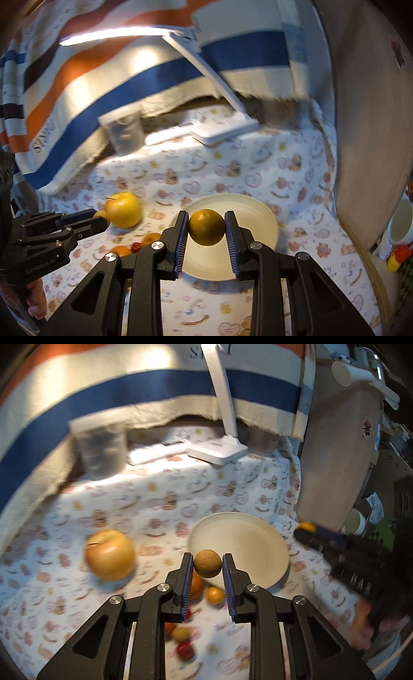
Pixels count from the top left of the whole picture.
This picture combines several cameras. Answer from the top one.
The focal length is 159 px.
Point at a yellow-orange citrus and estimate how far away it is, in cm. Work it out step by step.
Location: (206, 227)
Opposite edges: (206, 208), (206, 246)
Span in the image = 246 - 208 = 38 px
True span ≈ 2.7 cm
Distance from the camera = focal length * true span / span in the image = 159 * 2.7 / 38 = 11.3 cm
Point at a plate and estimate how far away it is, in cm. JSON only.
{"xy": [258, 217], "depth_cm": 28.5}
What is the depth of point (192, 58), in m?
0.224
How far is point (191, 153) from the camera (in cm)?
30.4
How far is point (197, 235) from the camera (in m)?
0.105
